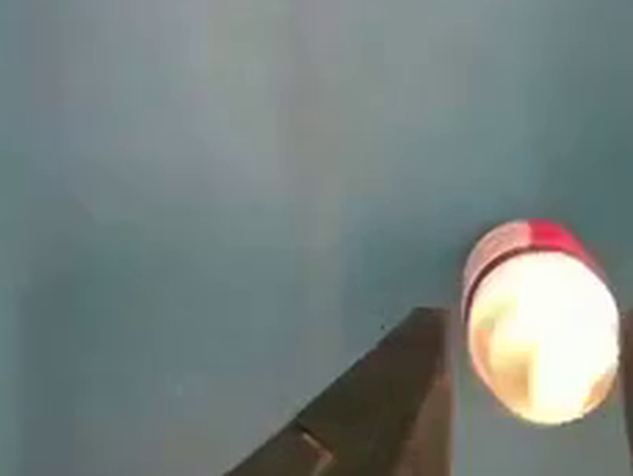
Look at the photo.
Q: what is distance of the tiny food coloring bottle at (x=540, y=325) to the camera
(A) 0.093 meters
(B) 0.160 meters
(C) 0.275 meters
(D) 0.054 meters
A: A
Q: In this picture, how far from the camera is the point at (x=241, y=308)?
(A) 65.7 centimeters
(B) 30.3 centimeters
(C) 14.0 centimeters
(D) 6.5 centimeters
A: C
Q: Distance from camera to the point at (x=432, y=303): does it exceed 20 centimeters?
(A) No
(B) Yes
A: A
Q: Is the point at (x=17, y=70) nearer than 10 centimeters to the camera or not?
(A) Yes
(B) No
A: B
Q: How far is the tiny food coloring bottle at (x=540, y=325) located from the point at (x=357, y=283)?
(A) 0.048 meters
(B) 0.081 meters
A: A
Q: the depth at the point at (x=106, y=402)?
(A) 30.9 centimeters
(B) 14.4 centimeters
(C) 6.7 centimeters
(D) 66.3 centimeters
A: B
